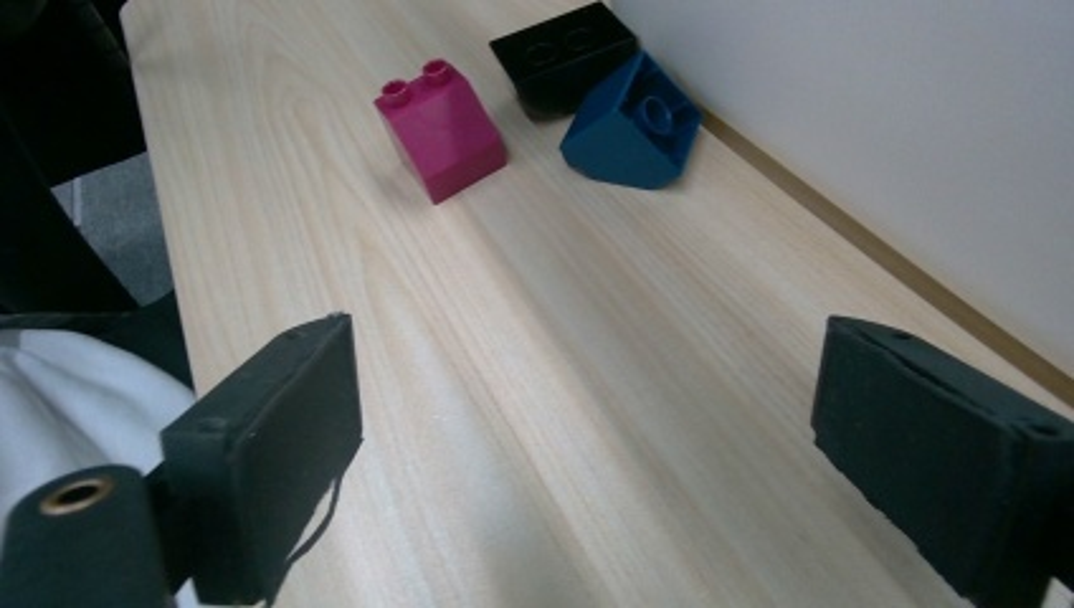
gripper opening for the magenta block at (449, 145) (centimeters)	3.3
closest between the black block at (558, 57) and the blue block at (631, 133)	blue block
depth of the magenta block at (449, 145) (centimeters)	19.1
